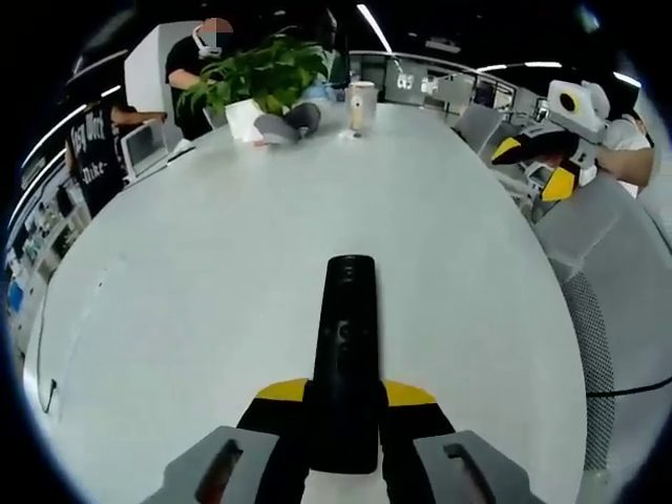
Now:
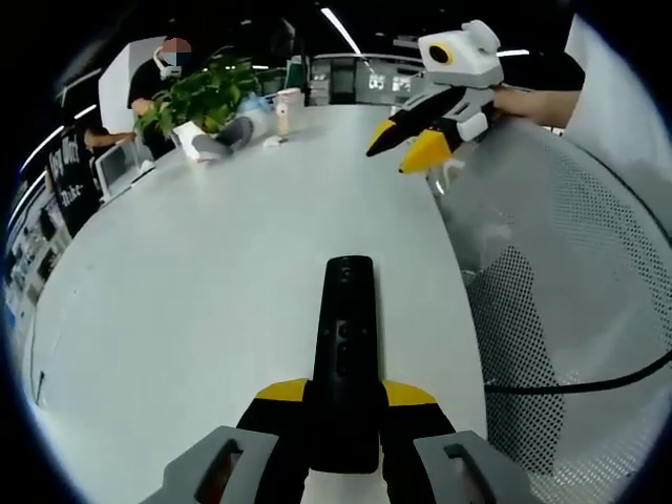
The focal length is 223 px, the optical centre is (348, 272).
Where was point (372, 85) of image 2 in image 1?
[400, 84]
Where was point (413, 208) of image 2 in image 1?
[520, 233]
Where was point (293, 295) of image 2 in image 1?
[469, 320]
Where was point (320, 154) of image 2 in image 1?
[409, 157]
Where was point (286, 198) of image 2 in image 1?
[407, 204]
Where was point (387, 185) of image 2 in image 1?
[491, 204]
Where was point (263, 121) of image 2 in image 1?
[328, 111]
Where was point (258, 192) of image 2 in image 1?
[367, 191]
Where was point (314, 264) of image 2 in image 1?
[474, 286]
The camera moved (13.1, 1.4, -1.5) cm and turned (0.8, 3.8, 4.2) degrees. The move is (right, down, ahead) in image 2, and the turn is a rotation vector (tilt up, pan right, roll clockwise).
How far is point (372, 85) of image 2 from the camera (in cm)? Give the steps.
Match in image 1: (400, 84)
Lens distortion: too large to triangulate
Estimated depth ≈ 416.8 cm
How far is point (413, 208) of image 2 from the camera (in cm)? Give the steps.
Match in image 1: (520, 233)
Lens distortion: too large to triangulate
Estimated depth ≈ 26.1 cm
